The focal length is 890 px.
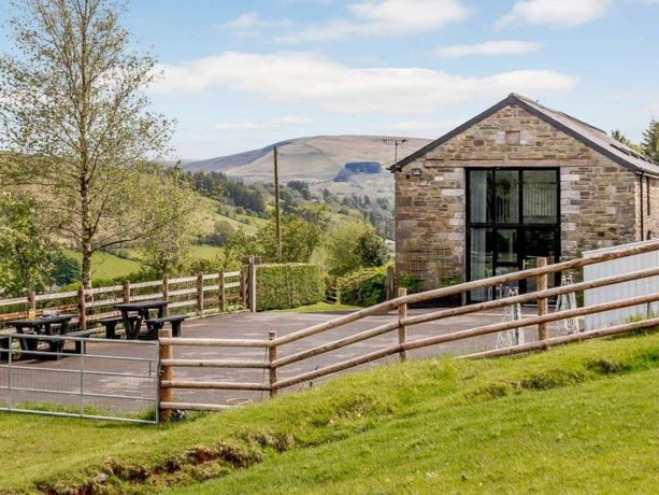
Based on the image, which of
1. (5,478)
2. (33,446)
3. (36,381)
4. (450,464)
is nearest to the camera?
(450,464)

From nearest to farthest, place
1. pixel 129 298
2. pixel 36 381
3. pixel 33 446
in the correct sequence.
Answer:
pixel 33 446, pixel 36 381, pixel 129 298

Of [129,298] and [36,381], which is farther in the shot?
[129,298]

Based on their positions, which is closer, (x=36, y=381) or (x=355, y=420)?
(x=355, y=420)

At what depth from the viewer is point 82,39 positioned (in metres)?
27.0

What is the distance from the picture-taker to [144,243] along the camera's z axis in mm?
28464

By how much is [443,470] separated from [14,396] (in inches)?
380

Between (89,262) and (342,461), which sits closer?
(342,461)

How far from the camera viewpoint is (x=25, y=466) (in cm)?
1141

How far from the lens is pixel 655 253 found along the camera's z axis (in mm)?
13231

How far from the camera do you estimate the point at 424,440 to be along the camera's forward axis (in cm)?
930

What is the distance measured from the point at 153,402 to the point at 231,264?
1003 inches

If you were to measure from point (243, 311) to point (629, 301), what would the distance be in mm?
20323

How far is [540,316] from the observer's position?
471 inches

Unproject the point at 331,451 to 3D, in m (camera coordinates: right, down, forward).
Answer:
(0.02, 2.25, 9.87)

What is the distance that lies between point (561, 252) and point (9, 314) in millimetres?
15562

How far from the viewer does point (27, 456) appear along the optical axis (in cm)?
1192

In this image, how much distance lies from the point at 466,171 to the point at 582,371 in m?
17.1

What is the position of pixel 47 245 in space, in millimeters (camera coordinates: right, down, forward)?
(-7886, -45, 24977)

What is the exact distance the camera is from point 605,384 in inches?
395

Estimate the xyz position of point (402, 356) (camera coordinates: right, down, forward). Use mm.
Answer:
(1046, 1561, 12807)

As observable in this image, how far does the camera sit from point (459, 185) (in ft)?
90.0

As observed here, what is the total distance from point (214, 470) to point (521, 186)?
19.0 metres
